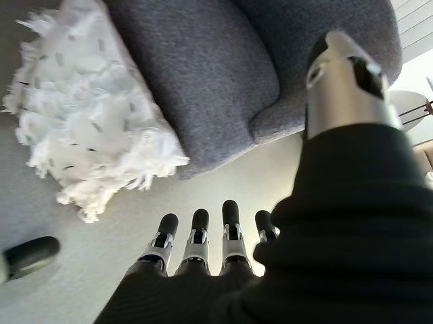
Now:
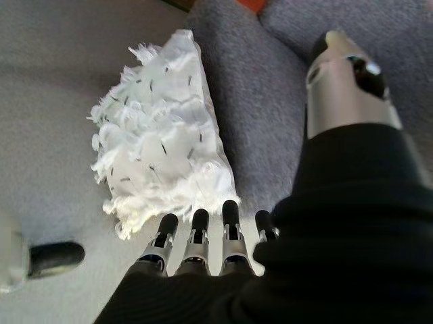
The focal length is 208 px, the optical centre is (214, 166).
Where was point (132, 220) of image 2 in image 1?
[93, 203]
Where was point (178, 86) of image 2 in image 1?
[90, 54]
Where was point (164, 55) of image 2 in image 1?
[63, 20]
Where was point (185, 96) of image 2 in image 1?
[101, 64]
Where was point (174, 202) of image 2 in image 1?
[126, 176]
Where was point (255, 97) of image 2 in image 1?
[178, 50]
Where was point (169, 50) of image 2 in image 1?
[66, 13]
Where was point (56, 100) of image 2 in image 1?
out of view
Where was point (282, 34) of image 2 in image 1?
out of view
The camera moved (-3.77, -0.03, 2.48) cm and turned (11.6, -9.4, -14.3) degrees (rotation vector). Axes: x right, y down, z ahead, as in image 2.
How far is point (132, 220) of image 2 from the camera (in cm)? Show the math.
Match in image 1: (93, 203)
Lens distortion: small
Corrected for the turn = (93, 203) rotated by (-11.6, 9.4, 14.3) degrees = (121, 217)
Shift in x = 121 - 132 = -11 px
Pixels from centre = 121 - 214 = -93 px
Depth = (focal length * move right - pixels from centre * move ahead) / shift = (208 * (-3.77) - (-93) * 2.48) / (-11) = (-784.16 - (-230.64)) / (-11) = -553.52 / (-11) = 50.3 cm
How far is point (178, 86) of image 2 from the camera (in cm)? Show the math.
Match in image 1: (90, 54)
Lens distortion: small
Corrected for the turn = (90, 54) rotated by (-11.6, 9.4, 14.3) degrees = (162, 90)
Shift in x = 162 - 178 = -16 px
Pixels from centre = 162 - 214 = -52 px
Depth = (focal length * move right - pixels from centre * move ahead) / shift = (208 * (-3.77) - (-52) * 2.48) / (-16) = (-784.16 - (-128.96)) / (-16) = -655.2 / (-16) = 41.0 cm
